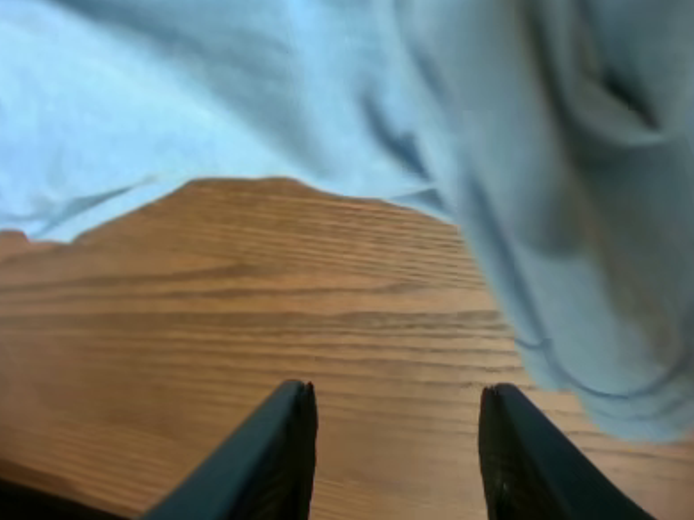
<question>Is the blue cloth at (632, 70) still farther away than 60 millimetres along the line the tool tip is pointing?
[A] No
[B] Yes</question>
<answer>[B]</answer>
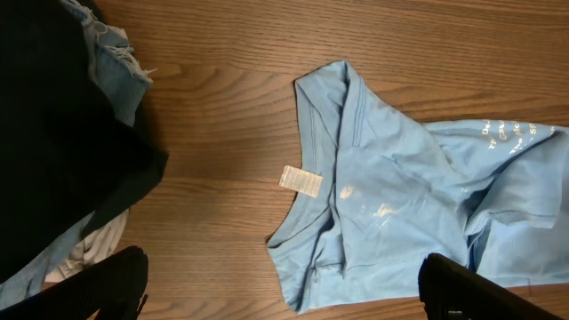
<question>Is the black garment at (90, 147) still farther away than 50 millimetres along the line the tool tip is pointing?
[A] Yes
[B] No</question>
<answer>[A]</answer>
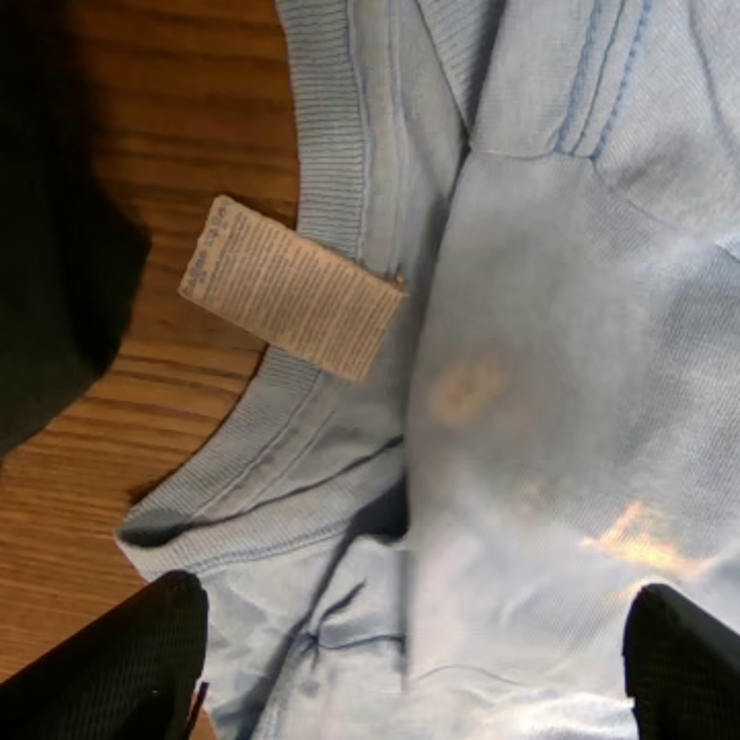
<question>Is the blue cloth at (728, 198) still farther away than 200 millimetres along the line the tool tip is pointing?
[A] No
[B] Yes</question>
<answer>[A]</answer>
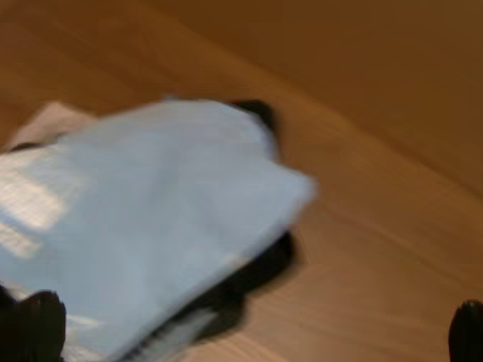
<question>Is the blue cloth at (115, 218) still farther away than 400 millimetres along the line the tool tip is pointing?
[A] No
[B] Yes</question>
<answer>[A]</answer>
